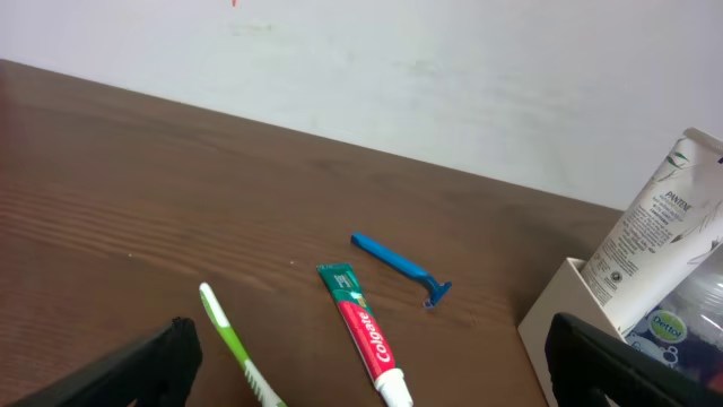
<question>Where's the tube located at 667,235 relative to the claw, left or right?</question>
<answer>right</answer>
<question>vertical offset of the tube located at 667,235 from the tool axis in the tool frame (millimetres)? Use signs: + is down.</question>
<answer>50</answer>
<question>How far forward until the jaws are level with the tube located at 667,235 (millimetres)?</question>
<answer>133</answer>
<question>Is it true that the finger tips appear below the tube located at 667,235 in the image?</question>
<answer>yes</answer>
